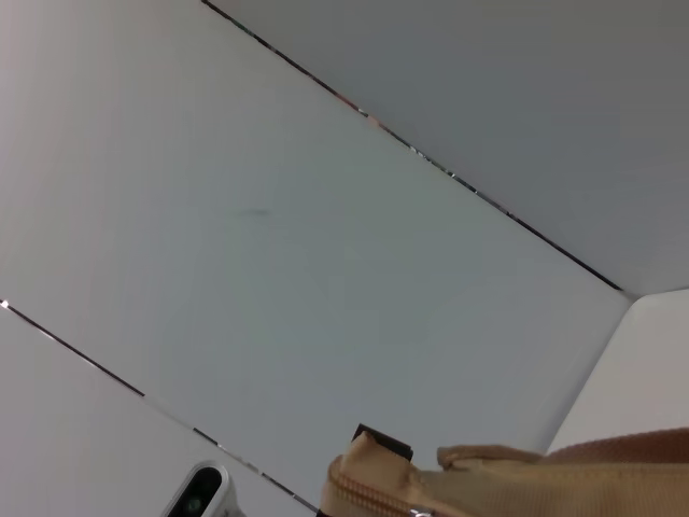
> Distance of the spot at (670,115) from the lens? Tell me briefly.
Roughly 498 mm from the viewpoint.
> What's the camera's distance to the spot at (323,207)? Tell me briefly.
759 mm or so.
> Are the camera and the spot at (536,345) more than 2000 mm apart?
no
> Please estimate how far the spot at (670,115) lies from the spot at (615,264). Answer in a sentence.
I'd say 271 mm.
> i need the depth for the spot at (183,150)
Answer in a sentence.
I'd estimate 745 mm.
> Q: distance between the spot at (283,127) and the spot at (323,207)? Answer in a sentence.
The distance is about 105 mm.
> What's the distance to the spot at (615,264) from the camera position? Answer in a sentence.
I'd say 738 mm.
